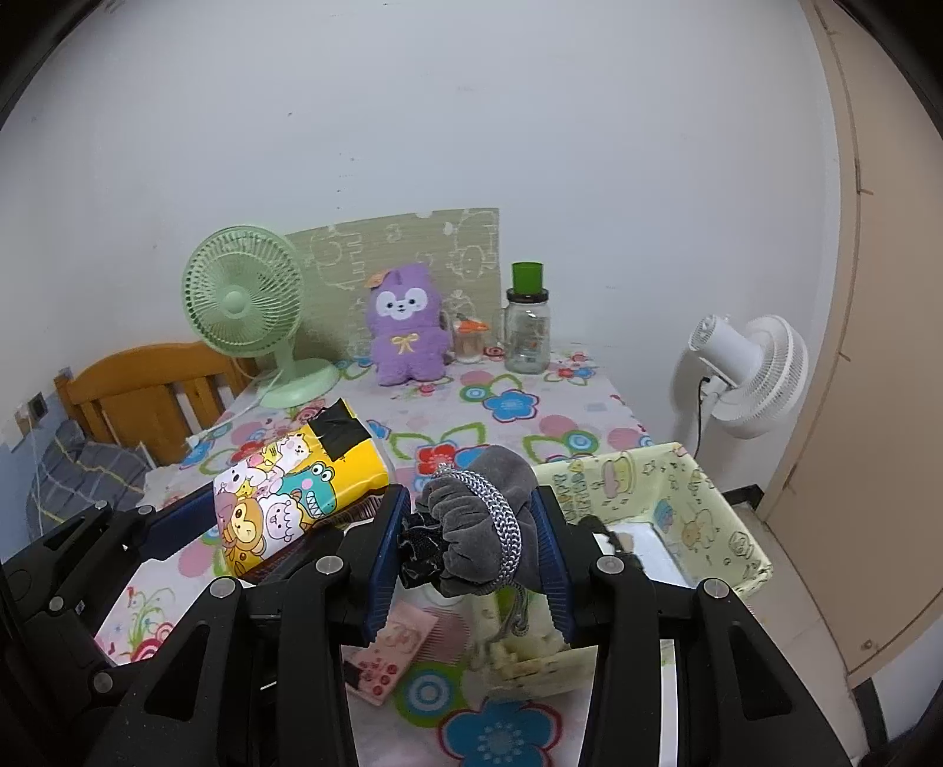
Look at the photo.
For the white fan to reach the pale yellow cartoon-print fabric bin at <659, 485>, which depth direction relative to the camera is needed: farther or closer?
closer
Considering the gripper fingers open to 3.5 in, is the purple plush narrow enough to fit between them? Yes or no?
No.
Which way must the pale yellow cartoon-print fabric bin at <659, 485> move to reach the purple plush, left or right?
left
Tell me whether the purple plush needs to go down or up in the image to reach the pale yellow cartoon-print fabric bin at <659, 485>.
down
